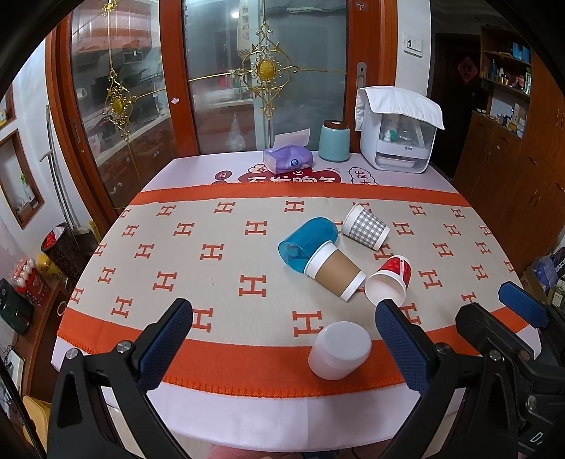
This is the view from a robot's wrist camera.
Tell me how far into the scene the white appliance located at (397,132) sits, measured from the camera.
Seen from the camera, the white appliance located at (397,132) lies at a depth of 0.593 m.
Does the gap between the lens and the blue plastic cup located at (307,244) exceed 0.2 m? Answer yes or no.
yes
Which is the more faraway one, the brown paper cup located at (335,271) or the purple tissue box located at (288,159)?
Looking at the brown paper cup located at (335,271) and the purple tissue box located at (288,159), the one further back is the purple tissue box.
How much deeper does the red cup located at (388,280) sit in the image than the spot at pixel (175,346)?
With the spot at pixel (175,346) set to zero depth, the red cup located at (388,280) sits at 0.210 m.
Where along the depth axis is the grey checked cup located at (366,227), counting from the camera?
Along the camera's viewing axis, the grey checked cup located at (366,227) is 0.393 m out.
